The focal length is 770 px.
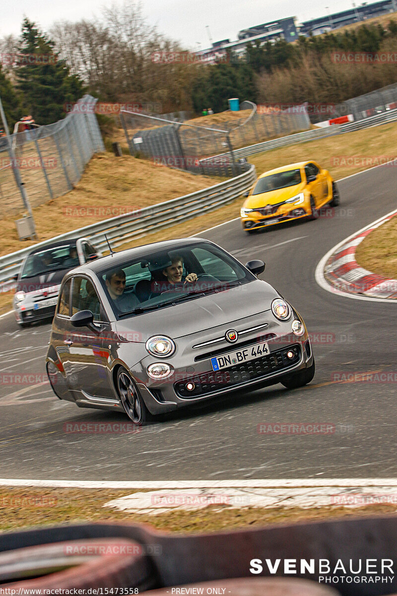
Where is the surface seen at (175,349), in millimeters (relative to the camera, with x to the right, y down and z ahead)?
(-185, 421, 6277)

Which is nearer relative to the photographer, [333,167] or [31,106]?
[333,167]

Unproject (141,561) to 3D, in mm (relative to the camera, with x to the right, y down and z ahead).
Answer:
(-206, 948, 2758)

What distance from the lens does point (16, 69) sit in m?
79.1

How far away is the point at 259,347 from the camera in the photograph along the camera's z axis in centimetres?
642

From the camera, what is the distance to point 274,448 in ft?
16.1

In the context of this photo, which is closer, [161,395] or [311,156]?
[161,395]

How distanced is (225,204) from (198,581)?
3163 centimetres

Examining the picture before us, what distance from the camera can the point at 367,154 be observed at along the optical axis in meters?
44.1

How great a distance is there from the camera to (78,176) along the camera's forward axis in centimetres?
4012

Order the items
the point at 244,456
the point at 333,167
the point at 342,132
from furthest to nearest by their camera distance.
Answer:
the point at 342,132
the point at 333,167
the point at 244,456

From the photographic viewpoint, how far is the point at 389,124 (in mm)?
58906

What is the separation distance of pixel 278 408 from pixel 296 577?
367cm

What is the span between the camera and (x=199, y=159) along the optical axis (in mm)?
48750

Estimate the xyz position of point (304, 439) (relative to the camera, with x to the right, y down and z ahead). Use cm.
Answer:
(70, 92, 500)

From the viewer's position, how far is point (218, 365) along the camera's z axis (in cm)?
627

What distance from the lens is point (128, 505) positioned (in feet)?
13.1

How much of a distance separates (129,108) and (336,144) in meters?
26.8

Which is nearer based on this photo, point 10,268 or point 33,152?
point 10,268

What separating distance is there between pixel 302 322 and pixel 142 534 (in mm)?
4184

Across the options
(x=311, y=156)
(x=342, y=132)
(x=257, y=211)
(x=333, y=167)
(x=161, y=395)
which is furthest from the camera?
(x=342, y=132)

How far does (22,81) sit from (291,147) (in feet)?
98.0

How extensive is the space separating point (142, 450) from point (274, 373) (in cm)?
141
